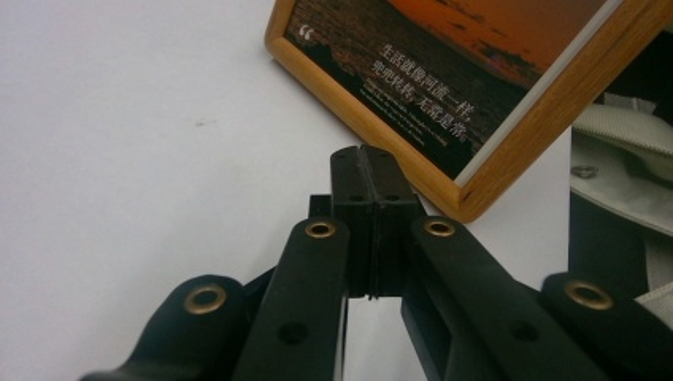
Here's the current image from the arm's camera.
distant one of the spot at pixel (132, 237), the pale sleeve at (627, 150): the pale sleeve at (627, 150)
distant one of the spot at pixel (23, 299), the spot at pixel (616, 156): the spot at pixel (616, 156)
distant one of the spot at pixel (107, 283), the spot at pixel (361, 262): the spot at pixel (107, 283)
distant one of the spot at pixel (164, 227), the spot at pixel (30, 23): the spot at pixel (30, 23)
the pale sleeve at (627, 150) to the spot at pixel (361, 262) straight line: 10.4in
